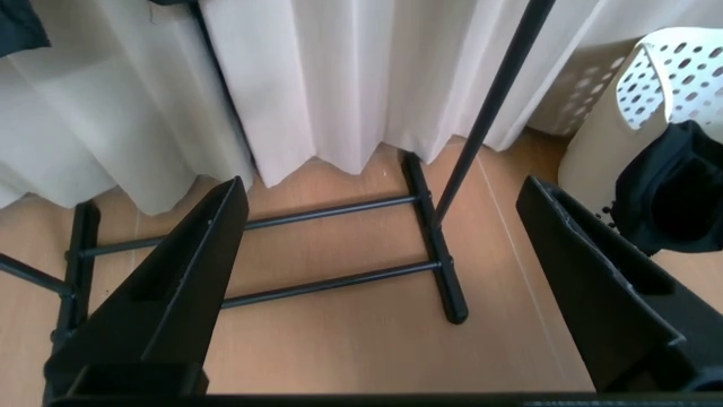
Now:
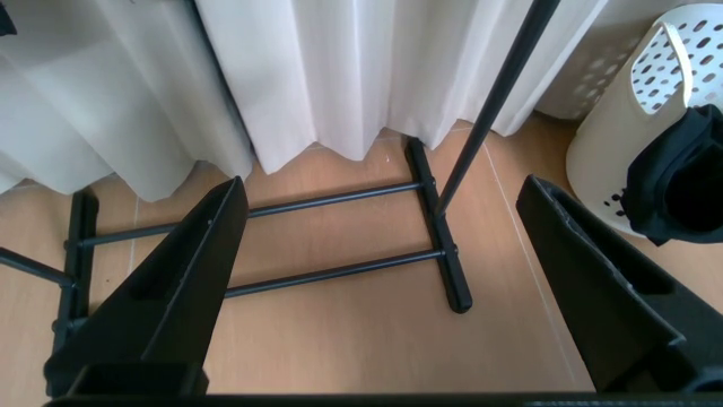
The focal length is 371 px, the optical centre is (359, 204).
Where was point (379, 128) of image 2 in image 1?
[376, 142]
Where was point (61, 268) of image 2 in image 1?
[62, 277]
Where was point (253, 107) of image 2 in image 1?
[255, 121]
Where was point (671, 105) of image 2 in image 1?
[654, 121]
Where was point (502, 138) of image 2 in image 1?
[495, 153]
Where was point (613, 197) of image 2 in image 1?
[604, 209]
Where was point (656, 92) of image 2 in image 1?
[643, 109]
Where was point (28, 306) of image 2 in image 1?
[27, 317]
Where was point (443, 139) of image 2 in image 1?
[438, 154]
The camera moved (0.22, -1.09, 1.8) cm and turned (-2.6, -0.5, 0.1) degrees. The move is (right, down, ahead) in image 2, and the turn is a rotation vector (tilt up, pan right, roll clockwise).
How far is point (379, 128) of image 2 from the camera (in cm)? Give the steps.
In image 1: (376, 142)
Lens distortion: small
Without the rotation = (376, 142) rotated by (2.6, 0.5, -0.1) degrees = (379, 124)
Disparity in y = 124 - 128 = -4 px, too small to triangulate
Depth by eye ~ 85.0 cm
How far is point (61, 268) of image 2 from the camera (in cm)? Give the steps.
In image 1: (62, 277)
Lens distortion: small
Without the rotation = (62, 277) rotated by (2.6, 0.5, -0.1) degrees = (70, 260)
Disparity in x = 70 - 61 = 9 px, too small to triangulate
Depth by eye ~ 76.4 cm
